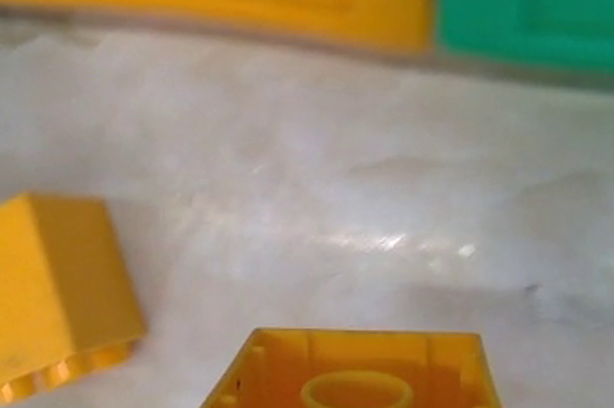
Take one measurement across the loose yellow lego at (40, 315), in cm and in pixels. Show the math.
True size ≈ 4.4 cm
Endpoints: (1, 203), (64, 383)
Size in pixels = sqrt((64 - 1)^2 + (383 - 203)^2) = 191 px
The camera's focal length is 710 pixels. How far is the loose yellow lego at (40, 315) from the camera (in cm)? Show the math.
Distance from the camera = focal length * true size / size in pixels = 710 * 4.4 / 191 = 16.4 cm
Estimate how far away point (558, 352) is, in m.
0.158
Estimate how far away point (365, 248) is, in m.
0.171
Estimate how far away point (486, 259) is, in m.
0.164
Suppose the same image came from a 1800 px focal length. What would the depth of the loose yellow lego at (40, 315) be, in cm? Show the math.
Distance from the camera = focal length * true size / size in pixels = 1800 * 4.4 / 191 = 41.5 cm
